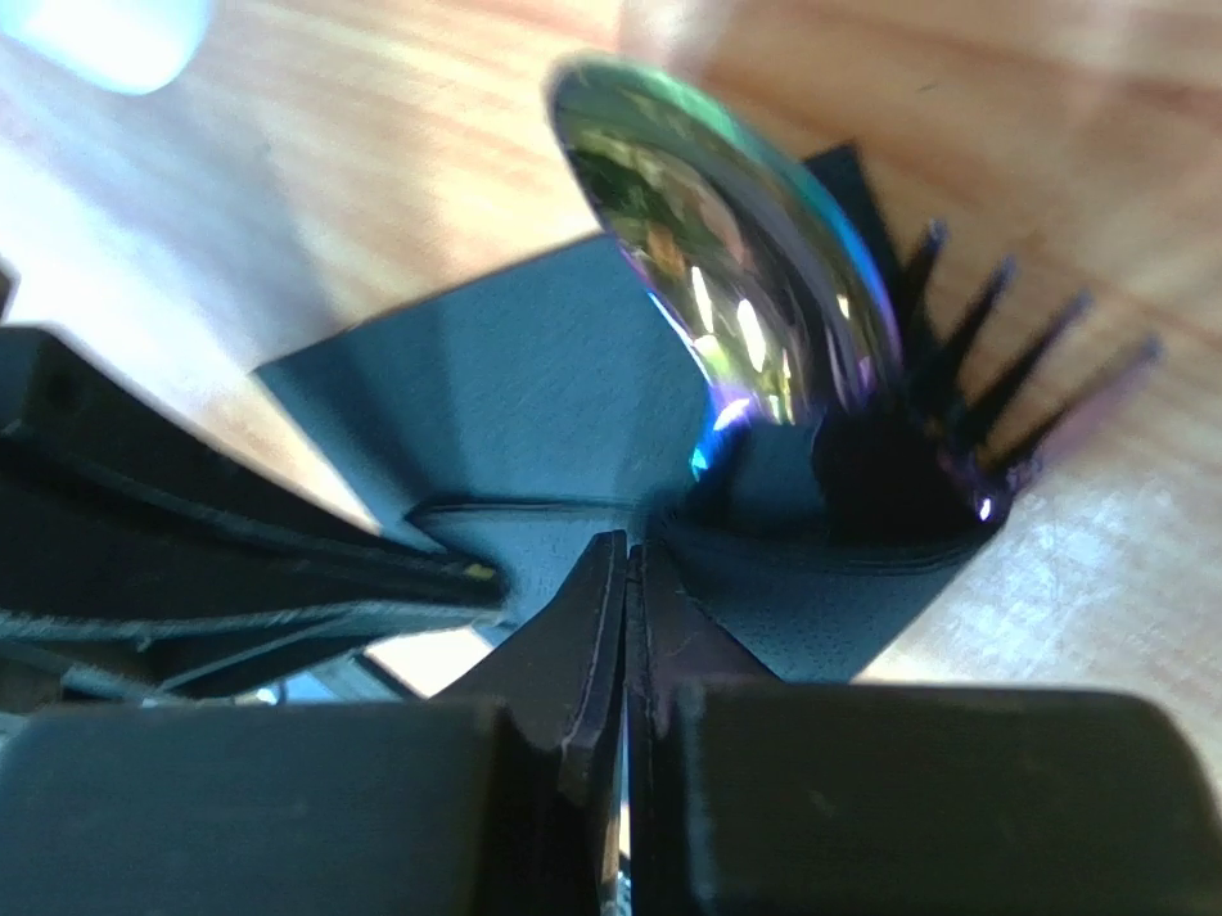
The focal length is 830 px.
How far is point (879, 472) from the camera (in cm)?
10.6
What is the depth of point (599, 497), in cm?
15.7
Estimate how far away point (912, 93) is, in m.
0.074
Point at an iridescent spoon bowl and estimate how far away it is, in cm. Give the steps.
Pixel: (721, 271)
Edge pixels: (632, 62), (835, 410)
Span in the image = √((835 − 632)² + (410 − 62)²) = 403 px
Real span ≈ 4.6 cm
Distance = focal length × real span ÷ span in the image = 830 × 4.6 ÷ 403 = 9.5 cm
